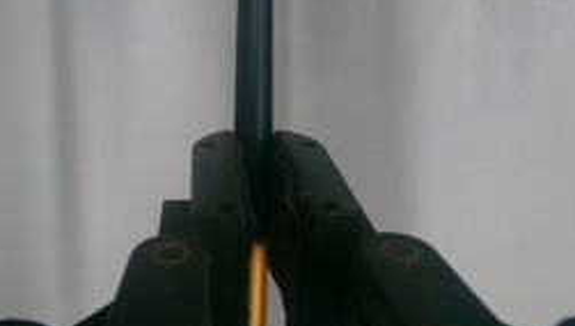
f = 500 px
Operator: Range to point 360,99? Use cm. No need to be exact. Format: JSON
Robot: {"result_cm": 22}
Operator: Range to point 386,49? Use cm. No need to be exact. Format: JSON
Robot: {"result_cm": 22}
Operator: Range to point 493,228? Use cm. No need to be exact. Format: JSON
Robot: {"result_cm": 24}
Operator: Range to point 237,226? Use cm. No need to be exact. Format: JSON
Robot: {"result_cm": 7}
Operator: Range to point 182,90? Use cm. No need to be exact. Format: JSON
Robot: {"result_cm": 20}
